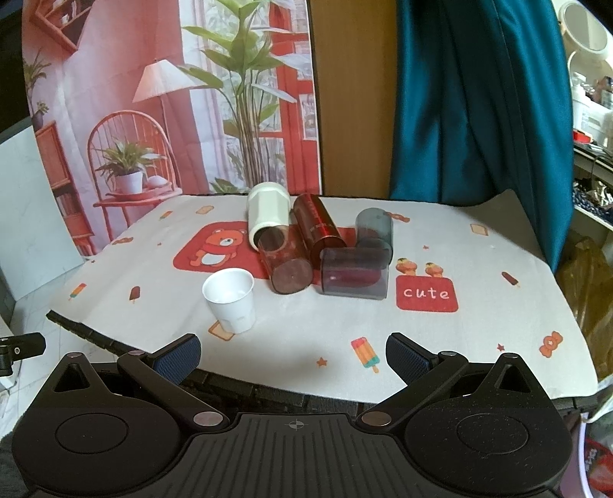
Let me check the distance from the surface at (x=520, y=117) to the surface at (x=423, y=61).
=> Approximately 22.0 centimetres.
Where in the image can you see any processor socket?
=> I don't see the processor socket anywhere in the frame.
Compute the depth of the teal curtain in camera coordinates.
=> Depth: 36.3 centimetres.
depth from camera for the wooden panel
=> Roughly 60.2 centimetres from the viewpoint.
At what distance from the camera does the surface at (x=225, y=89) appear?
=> 70.1 centimetres, roughly.
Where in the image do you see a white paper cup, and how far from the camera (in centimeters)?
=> (x=230, y=303), 30.5 centimetres
